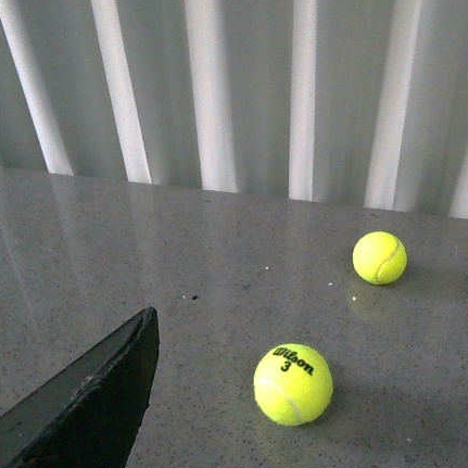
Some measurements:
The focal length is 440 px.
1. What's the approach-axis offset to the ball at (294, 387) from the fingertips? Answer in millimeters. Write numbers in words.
One hundred sixty-five millimetres
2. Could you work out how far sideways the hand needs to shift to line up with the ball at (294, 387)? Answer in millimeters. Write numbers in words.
Left by seven millimetres
